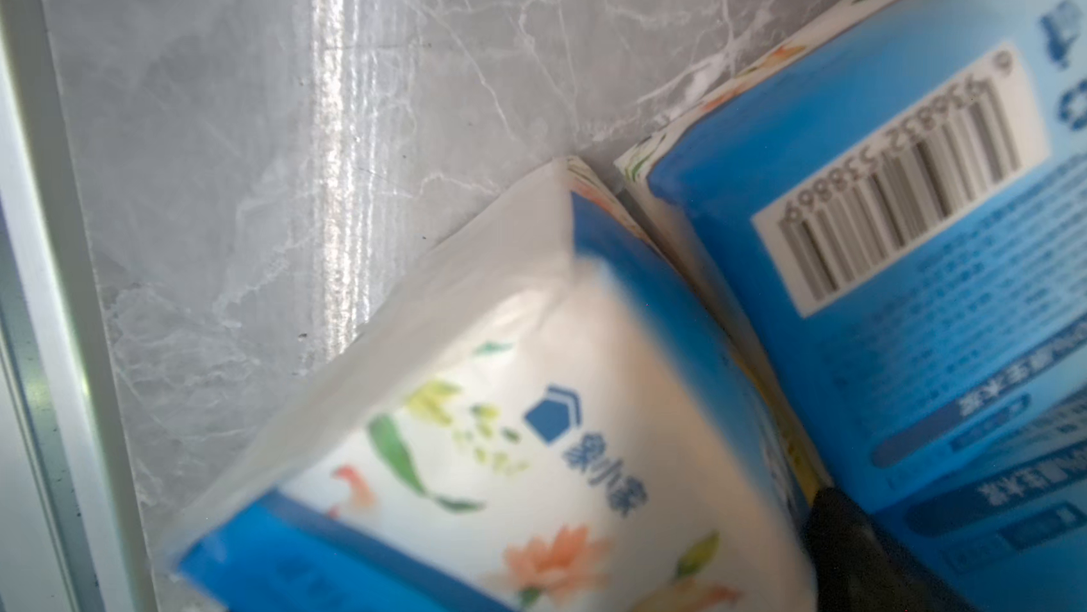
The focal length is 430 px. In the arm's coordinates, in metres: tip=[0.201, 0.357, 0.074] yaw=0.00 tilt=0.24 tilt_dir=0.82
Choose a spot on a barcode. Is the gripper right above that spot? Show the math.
Barcode: at (933, 226)
Where the gripper would land: (577, 372)
Gap right in the image: about 0.051 m
Gap up in the image: about 0.062 m
Image right, in the arm's axes = (cos(yaw), sin(yaw)) = (cos(0.00), sin(0.00)) = (1.000, 0.000)
Image up, in the arm's axes = (-sin(yaw), cos(yaw)) = (0.000, 1.000)
Move = gap right * image right + gap up * image up = 0.051 * (1.000, 0.000) + 0.062 * (0.000, 1.000) = (0.051, 0.062) m
New position = tip + move = (0.201, 0.357) + (0.051, 0.062) = (0.252, 0.419) m
Length of the move = sqrt(0.051^2 + 0.062^2) = 0.080 m
Lined up (within 0.02 m)? 0.080 >= 0.02, so no
